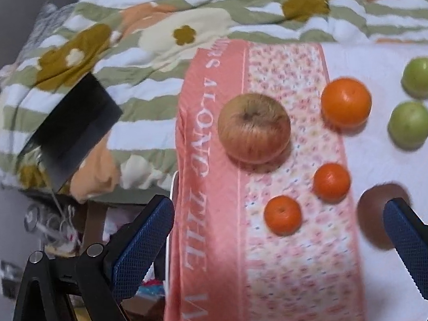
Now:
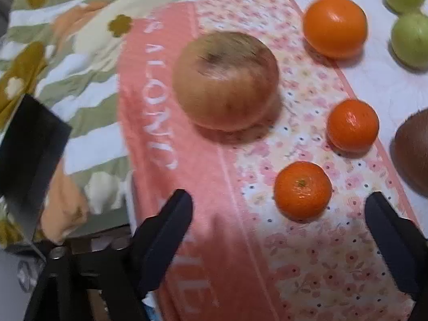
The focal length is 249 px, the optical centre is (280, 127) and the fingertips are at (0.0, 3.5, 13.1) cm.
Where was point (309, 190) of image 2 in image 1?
[285, 216]
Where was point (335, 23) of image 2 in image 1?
[344, 102]
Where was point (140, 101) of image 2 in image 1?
[192, 122]
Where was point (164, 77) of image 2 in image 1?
[213, 109]
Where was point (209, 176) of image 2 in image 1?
[227, 187]
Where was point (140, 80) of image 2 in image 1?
[196, 106]
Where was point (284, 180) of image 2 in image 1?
[270, 204]
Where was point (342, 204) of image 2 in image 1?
[308, 232]
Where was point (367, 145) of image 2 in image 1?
[338, 197]
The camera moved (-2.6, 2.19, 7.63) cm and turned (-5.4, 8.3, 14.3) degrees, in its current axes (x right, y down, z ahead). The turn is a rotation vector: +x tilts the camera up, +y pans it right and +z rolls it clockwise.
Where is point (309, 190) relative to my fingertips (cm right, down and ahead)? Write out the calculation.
Same point in image 1: (285, 216)
Lens distortion: small
Corrected for the turn = (285, 216) rotated by (5.4, -8.3, -14.3) degrees = (268, 191)
Shift in x = 268 − 309 = -41 px
Pixels from centre = 268 − 280 = -12 px
Depth = (focal length × move right − pixels from centre × move ahead) ÷ shift = (249 × (-2.6) − (-12) × 7.63) ÷ (-41) = (-647.4 − (-91.56)) ÷ (-41) = -555.84 ÷ (-41) = 13.6 cm
Right of the camera ≈ 1.6 cm
Down from the camera ≈ 3.6 cm
Offset = (right, down, depth) − fingertips = (1.6, 3.6, 13.6) − (0.0, 3.5, 13.1) = (1.6, 0.1, 0.5) cm
Between the fingers? yes
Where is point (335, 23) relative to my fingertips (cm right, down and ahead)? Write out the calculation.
Same point in image 1: (344, 102)
Lens distortion: too large to triangulate
Estimated depth ≈ 17.9 cm
Right of the camera ≈ 4.3 cm
Down from the camera ≈ -8.0 cm
Offset = (right, down, depth) − fingertips = (4.3, -8.0, 17.9) − (0.0, 3.5, 13.1) = (4.3, -11.5, 4.8) cm
Between the fingers? no
